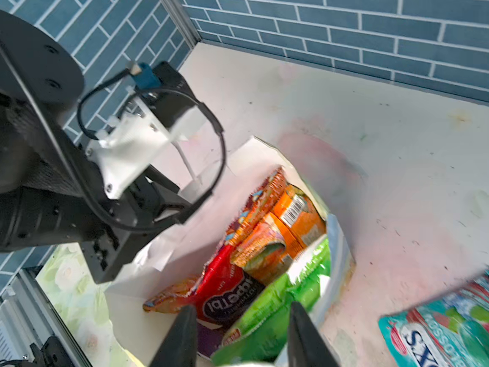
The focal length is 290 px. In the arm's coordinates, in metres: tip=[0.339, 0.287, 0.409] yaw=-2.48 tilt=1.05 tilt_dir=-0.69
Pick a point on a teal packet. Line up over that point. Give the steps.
Teal packet: pixel (471, 344)
Going straight down, the gripper lands at: (330, 334)
Gap right in the image ≈ 0.156 m
Gap up in the image ≈ -0.010 m
Image right, in the arm's axes = (cos(yaw), sin(yaw)) = (cos(-2.48), sin(-2.48)) = (-0.789, -0.614)
Image up, in the arm's axes = (-sin(yaw), cos(yaw)) = (0.614, -0.789)
Move = gap right × image right + gap up × image up = 0.156 × (-0.789, -0.614) + (-0.010) × (0.614, -0.789) = (-0.129, -0.088) m
Goal = tip + move = (0.339, 0.287) + (-0.129, -0.088) = (0.210, 0.199) m
Distance to move = √((-0.129)² + (-0.088)²) = 0.156 m
Lined up before moving (within 0.02 m)? 0.156 ≥ 0.02, so no
